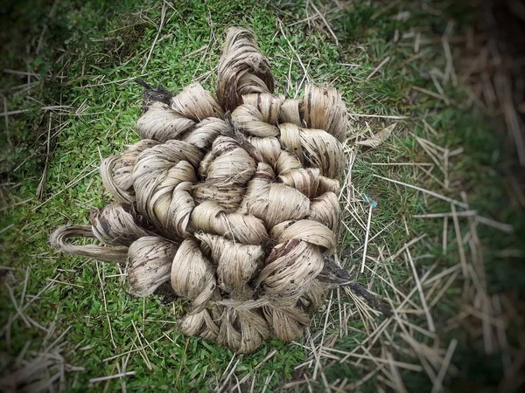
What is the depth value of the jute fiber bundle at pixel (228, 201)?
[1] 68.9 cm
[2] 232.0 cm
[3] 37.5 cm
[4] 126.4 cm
4
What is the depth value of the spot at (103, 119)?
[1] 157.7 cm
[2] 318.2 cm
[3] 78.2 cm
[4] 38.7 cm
1
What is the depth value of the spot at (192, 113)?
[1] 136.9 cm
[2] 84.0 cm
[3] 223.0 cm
1
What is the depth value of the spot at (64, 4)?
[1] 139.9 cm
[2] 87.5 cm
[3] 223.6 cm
1
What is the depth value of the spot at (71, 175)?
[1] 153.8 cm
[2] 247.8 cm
1
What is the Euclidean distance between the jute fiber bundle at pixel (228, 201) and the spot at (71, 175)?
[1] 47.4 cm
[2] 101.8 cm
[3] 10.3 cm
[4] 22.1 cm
1
